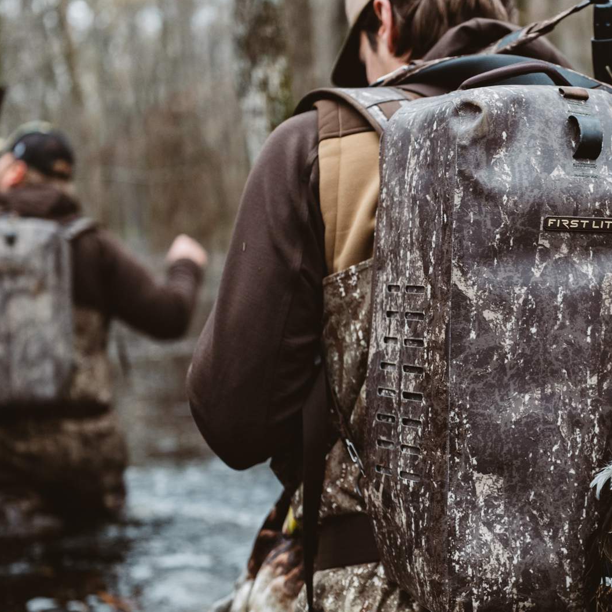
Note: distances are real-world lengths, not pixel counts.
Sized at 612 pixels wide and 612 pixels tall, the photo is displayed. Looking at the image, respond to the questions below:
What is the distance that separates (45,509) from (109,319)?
123cm

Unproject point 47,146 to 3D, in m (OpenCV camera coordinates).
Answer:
(-1.41, -0.86, 6.20)

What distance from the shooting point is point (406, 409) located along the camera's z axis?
1.86 meters

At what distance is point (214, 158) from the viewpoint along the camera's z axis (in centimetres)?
3618

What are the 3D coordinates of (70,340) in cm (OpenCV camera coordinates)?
(-127, 19, 604)

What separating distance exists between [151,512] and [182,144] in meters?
30.0

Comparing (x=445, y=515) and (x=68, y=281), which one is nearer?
(x=445, y=515)

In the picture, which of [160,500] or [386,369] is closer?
[386,369]

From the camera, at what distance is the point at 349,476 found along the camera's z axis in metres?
2.13

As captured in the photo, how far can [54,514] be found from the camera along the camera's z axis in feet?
21.9

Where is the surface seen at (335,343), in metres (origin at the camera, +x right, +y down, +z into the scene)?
(0.06, 0.07, 2.12)

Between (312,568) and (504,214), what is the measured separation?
0.83 metres

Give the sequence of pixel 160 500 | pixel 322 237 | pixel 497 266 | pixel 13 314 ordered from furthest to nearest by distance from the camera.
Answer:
pixel 160 500
pixel 13 314
pixel 322 237
pixel 497 266

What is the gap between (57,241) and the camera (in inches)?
235

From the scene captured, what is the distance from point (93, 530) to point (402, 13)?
16.5 ft

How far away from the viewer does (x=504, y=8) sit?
2411 millimetres

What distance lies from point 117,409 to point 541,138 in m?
11.1

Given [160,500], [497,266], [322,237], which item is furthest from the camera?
[160,500]

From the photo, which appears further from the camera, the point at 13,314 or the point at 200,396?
the point at 13,314

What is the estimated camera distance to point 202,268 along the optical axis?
636 cm

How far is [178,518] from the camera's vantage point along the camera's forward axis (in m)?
7.07

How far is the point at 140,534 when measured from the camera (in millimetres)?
6684

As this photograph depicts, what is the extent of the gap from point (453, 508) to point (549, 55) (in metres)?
1.02
